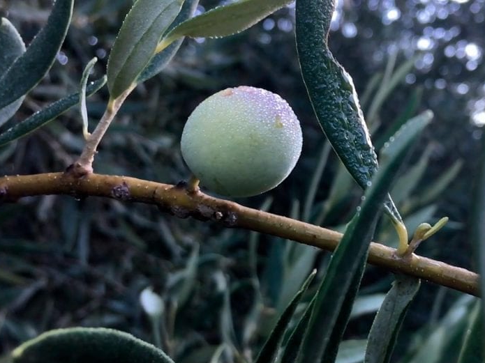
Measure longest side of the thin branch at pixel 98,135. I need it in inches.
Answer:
0.7
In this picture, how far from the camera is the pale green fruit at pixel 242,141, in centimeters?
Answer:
14.7
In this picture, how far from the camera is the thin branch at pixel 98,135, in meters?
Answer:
0.152
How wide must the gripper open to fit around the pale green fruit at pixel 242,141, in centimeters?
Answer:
1.7
